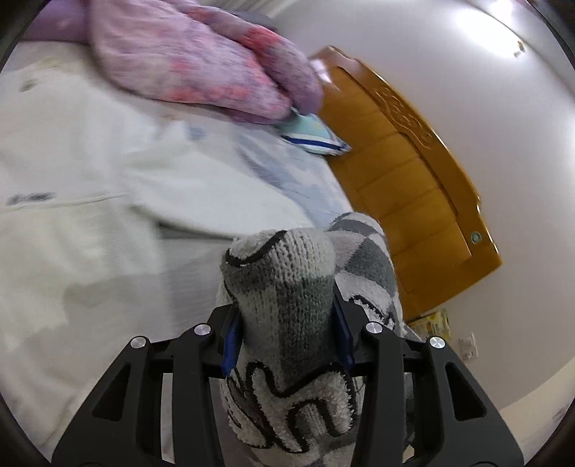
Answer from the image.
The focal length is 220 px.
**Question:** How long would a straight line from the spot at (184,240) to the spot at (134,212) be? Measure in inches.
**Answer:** About 3.2 inches.

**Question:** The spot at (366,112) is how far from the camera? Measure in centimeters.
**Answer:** Depth: 102.5 centimeters.

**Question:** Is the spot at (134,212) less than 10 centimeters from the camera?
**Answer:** no

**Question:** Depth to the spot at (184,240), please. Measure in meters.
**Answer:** 0.278 meters or so.

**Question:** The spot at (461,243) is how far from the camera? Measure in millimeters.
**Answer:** That's 752 millimeters.

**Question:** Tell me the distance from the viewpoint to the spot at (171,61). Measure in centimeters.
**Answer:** It's about 32.1 centimeters away.

